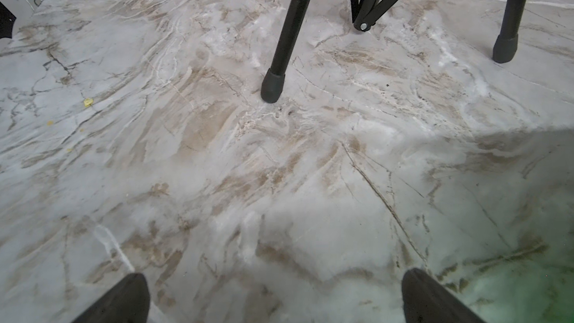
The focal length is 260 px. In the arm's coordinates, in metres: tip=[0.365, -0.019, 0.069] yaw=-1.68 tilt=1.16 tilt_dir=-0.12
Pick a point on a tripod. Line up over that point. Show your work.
Tripod: pixel (368, 7)
Spot straight below the gripper: (271, 310)
Error right in the image: about 0.094 m
Error up in the image: about 0.232 m
Image right, in the arm's axes = (cos(yaw), sin(yaw)) = (cos(-1.68), sin(-1.68)) = (-0.109, -0.994)
Image up, in the arm's axes = (-sin(yaw), cos(yaw)) = (0.994, -0.109)
Move = error right * image right + error up * image up = 0.094 * (-0.109, -0.994) + 0.232 * (0.994, -0.109) = (0.220, -0.119) m
Goal = tip + move = (0.365, -0.019) + (0.220, -0.119) = (0.585, -0.138) m
Distance to move = sqrt(0.220^2 + (-0.119)^2) = 0.250 m
Lined up before moving (within 0.02 m)? 0.250 >= 0.02, so no
